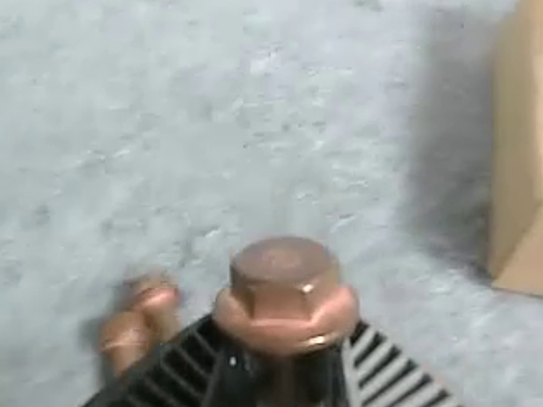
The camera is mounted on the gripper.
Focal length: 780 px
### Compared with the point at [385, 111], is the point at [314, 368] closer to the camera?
Yes

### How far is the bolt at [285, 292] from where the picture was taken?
4.4 inches

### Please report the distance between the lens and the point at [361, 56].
15.0 inches

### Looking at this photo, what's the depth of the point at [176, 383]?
4.3 inches

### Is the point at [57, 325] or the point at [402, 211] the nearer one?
The point at [57, 325]

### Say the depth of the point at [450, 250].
12.4 inches

